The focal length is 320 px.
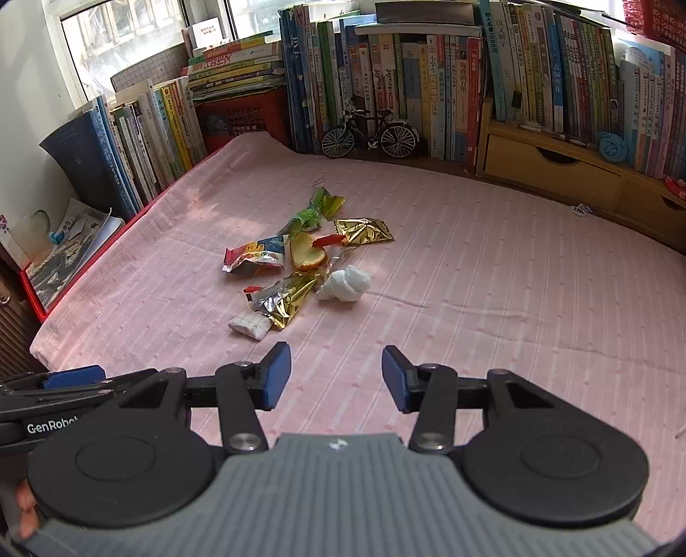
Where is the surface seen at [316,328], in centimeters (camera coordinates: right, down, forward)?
(-2.4, 5.6, 32.5)

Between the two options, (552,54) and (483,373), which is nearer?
(483,373)

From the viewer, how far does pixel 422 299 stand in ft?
1.097

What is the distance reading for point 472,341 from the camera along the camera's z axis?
292 millimetres

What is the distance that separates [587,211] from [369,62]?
438 millimetres

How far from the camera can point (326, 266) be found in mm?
362

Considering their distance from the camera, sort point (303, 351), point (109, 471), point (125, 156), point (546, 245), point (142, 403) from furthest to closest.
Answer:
point (125, 156)
point (546, 245)
point (303, 351)
point (142, 403)
point (109, 471)

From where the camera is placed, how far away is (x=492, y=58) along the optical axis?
1.207ft

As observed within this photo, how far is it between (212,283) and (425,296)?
26.1 cm

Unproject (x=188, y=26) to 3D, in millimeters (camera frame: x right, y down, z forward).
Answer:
(-437, -713, 630)

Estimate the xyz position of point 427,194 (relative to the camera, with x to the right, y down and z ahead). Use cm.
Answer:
(13.1, -12.1, 46.2)

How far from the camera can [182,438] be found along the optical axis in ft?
0.173

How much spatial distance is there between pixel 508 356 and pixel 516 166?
32.5 cm

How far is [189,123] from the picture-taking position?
0.589 meters

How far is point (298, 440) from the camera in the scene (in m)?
0.057

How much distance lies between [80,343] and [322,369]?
0.367 meters

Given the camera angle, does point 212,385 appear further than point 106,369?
No

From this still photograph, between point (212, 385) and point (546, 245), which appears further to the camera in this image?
point (546, 245)

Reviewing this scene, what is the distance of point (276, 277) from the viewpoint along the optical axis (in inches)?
14.98

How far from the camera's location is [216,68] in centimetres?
53.2

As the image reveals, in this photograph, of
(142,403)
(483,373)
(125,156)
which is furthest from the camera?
(125,156)

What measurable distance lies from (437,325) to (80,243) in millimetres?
598

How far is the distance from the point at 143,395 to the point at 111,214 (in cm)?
59.1
